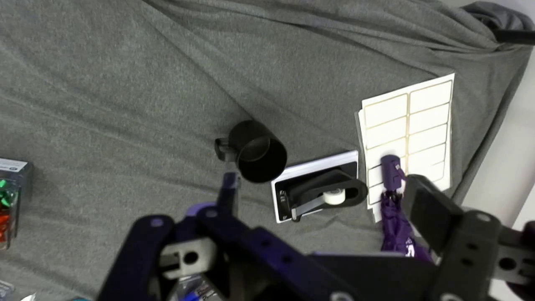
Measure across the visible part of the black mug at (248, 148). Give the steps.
Physical span: about 11.2 cm
Opposite edges: (230, 131), (278, 176)
Span in the image = sqrt((278 - 230)^2 + (176 - 131)^2) = 66 px
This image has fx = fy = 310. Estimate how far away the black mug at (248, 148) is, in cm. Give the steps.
Distance = focal length * physical span / span in the image = 310 * 11.2 / 66 = 52.6 cm
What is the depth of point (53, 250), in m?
0.546
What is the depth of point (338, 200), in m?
0.573
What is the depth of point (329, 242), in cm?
72.7
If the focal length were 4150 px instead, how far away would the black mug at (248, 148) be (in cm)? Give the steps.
Distance = focal length * physical span / span in the image = 4150 * 11.2 / 66 = 704.2 cm
